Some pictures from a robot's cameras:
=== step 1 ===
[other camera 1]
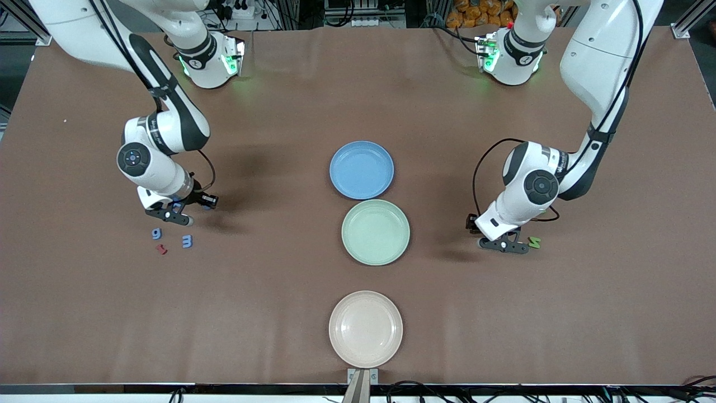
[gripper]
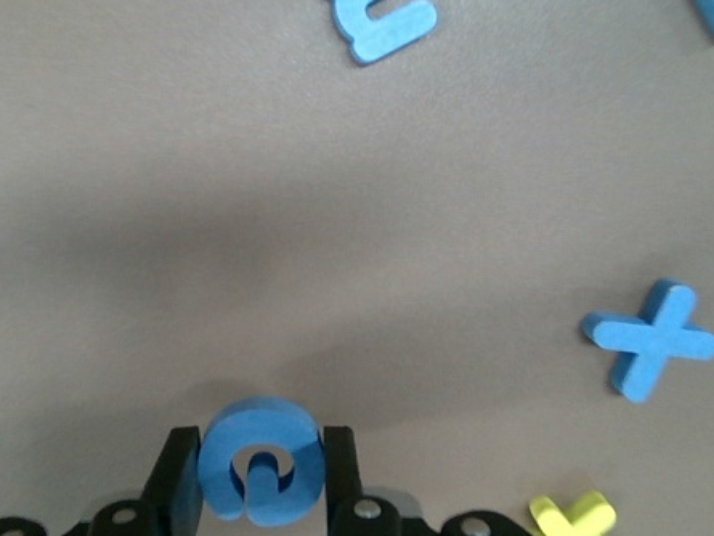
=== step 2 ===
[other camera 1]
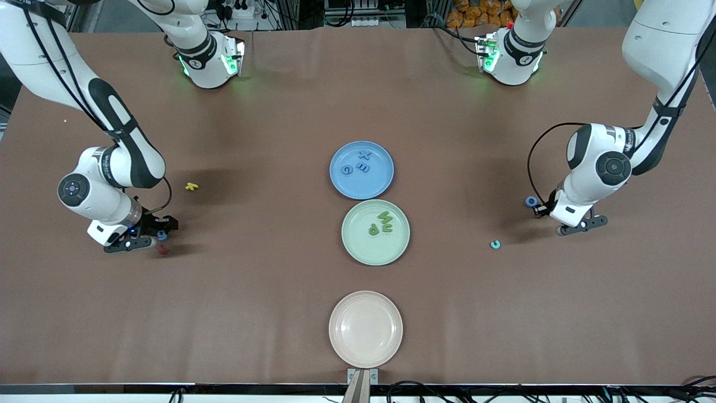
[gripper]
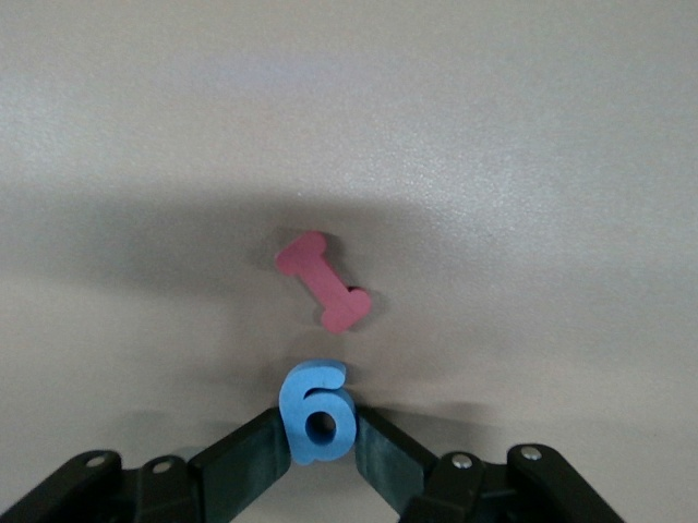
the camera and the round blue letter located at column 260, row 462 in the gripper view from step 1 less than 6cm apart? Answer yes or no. no
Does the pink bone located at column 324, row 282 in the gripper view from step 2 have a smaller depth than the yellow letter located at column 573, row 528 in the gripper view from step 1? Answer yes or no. yes
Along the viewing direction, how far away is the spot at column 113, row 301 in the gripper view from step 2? 13.9cm
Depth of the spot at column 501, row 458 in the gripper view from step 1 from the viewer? 20.3cm
